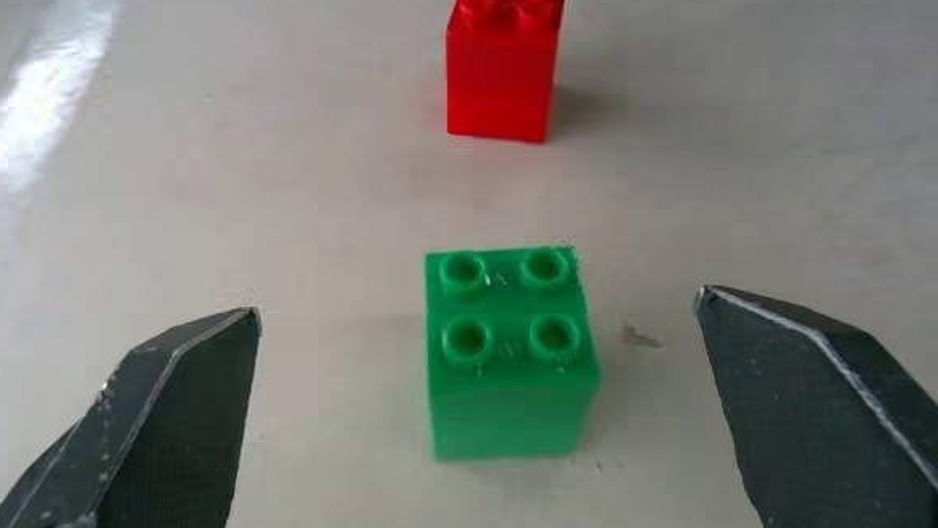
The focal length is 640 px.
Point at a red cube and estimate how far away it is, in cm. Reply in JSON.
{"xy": [506, 57], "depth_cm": 17.1}
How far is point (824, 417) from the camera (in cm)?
7.2
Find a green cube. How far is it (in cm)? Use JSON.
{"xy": [510, 351], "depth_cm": 11.5}
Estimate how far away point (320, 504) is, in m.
0.130
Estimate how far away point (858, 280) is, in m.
0.153
